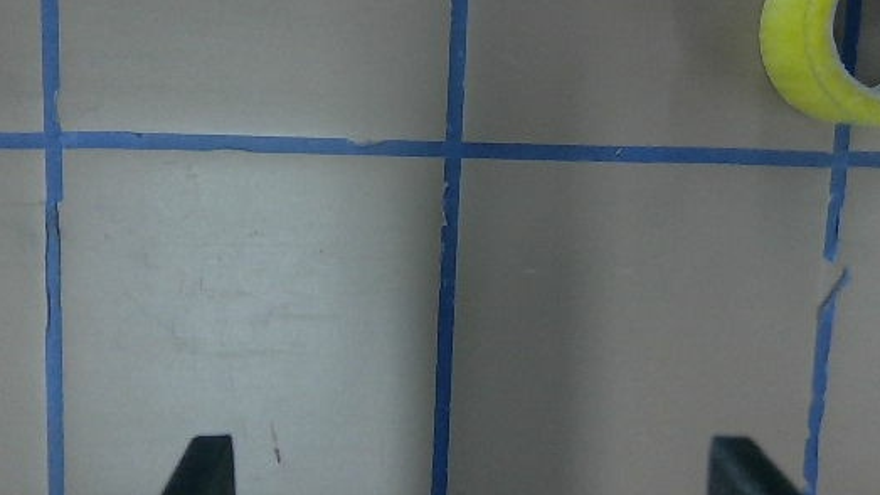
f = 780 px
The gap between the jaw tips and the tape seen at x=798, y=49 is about 36.8 cm.
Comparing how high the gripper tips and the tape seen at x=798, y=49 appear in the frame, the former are lower.
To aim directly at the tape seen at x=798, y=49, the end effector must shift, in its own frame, up.
